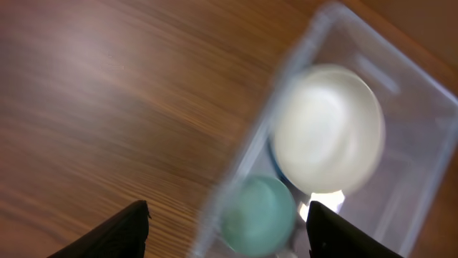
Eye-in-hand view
[INFO] width of the white bowl at 328,140: 184 millimeters.
[INFO] the white bowl at 328,140 depth estimate: 412 millimeters.
